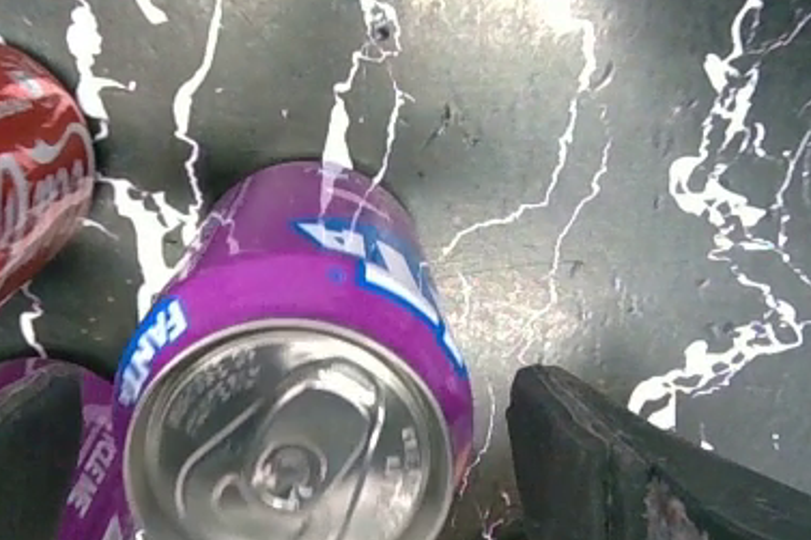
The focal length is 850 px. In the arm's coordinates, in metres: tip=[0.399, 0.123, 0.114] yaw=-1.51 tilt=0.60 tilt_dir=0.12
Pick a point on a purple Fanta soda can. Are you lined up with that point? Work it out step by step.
Purple Fanta soda can: pixel (295, 390)
Spot straight below the gripper: (297, 380)
Offset right in the image ≈ 0.001 m
Offset up in the image ≈ 0.005 m
Image right, in the arm's axes = (cos(yaw), sin(yaw)) = (cos(-1.51), sin(-1.51)) = (0.061, -0.998)
Image up, in the arm's axes = (-sin(yaw), cos(yaw)) = (0.998, 0.061)
Move = offset right · image right + offset up · image up = 0.001 · (0.061, -0.998) + 0.005 · (0.998, 0.061) = (0.005, -0.001) m
Target = tip + move = (0.399, 0.123) + (0.005, -0.001) = (0.404, 0.122) m
Distance to move = √(0.005² + (-0.001)²) = 0.005 m
Lined up (within 0.02 m)? 0.005 < 0.02, so yes
